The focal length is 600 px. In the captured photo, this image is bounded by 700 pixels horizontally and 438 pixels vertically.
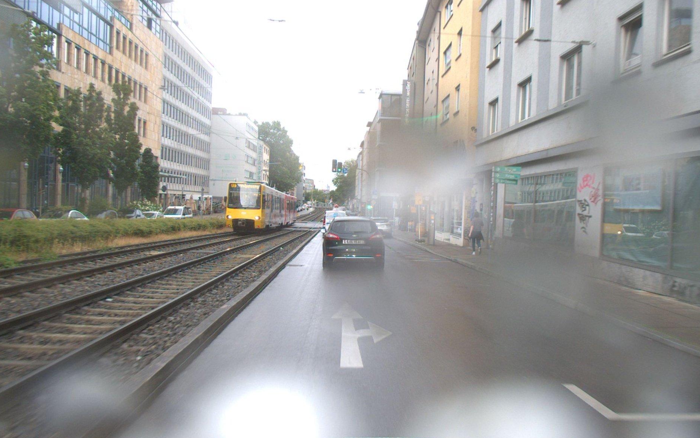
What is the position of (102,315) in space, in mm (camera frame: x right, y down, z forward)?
(-3828, 1425, 9416)

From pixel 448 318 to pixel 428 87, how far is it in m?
40.5

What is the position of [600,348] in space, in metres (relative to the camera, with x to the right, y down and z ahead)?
(3.08, 1.52, 7.40)

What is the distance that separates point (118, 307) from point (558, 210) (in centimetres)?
1278

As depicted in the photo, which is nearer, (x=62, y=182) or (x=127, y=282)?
(x=127, y=282)

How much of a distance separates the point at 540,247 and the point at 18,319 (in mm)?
14598

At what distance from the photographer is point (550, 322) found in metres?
9.28

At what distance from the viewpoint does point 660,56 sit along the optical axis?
1177 centimetres

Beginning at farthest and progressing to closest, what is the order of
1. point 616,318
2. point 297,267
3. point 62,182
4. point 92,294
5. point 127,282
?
point 62,182 → point 297,267 → point 127,282 → point 92,294 → point 616,318

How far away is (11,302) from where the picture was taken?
396 inches

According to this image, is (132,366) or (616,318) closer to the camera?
(132,366)

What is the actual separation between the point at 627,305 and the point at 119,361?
803 cm

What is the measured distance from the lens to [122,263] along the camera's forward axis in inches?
722

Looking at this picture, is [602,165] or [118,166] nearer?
[602,165]

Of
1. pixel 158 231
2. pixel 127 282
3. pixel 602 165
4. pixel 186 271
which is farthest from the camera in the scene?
pixel 158 231

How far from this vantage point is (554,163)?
58.0 feet

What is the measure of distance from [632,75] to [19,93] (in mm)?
29418

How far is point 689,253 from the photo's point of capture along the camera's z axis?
1095 cm

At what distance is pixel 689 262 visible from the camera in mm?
10967

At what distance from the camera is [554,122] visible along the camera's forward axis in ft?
59.7

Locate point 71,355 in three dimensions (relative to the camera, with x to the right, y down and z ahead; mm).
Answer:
(-3110, 1454, 6796)

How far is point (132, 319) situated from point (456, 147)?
27.2 meters

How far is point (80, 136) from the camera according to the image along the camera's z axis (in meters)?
40.1
